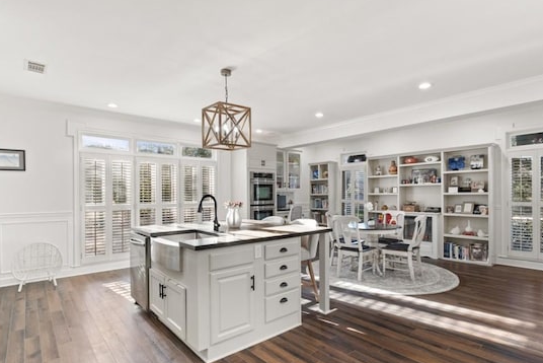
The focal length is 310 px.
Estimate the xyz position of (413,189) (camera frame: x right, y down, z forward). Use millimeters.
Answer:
(3066, 166, 6620)

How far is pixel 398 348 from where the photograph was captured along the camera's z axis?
2.49 meters

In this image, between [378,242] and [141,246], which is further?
[378,242]

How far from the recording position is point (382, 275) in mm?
4648

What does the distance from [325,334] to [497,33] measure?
3.15 meters

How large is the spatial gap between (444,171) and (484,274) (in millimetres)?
2013

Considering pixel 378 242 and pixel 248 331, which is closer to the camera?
pixel 248 331

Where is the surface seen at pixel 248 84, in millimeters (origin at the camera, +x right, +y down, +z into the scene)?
(-292, -1263, 4166)

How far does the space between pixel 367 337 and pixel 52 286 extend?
171 inches

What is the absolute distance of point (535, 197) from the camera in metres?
4.93

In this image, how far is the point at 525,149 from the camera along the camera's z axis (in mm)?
5079

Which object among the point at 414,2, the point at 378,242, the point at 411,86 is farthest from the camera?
the point at 378,242

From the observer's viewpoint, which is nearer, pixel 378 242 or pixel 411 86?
pixel 411 86

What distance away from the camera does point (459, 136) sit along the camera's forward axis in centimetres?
588

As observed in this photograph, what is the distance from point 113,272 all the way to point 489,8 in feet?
19.5

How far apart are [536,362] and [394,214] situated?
3.70 metres

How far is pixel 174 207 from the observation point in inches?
242

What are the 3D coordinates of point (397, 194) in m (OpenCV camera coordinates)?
(2.72, 0.28, 6.63)

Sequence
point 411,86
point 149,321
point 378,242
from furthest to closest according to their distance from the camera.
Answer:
point 378,242, point 411,86, point 149,321

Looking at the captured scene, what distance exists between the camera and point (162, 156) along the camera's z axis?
6039 mm

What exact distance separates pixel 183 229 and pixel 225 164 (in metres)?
3.50

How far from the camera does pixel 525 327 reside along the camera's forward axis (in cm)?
280

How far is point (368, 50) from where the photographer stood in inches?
125
